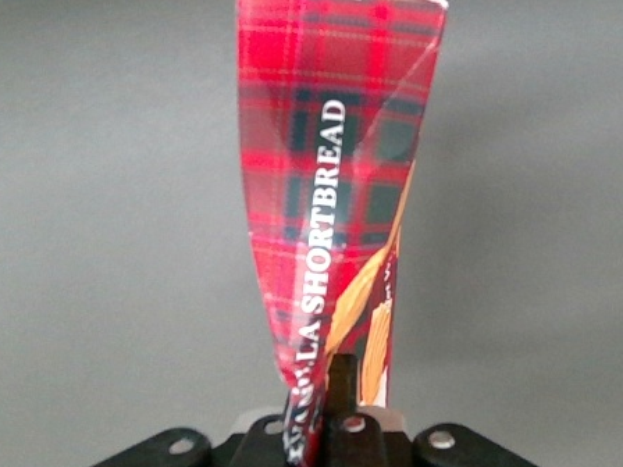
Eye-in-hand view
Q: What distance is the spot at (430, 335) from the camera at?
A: 43.8 cm
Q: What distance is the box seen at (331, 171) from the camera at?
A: 10.3 cm
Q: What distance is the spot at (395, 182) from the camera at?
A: 10.4 cm
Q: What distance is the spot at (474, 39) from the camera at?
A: 36.8 cm
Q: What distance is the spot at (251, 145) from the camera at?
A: 10.6 cm
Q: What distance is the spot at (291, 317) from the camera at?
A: 10.7 cm
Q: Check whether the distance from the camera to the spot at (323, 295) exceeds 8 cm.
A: yes
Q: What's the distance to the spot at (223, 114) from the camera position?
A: 39.7 cm
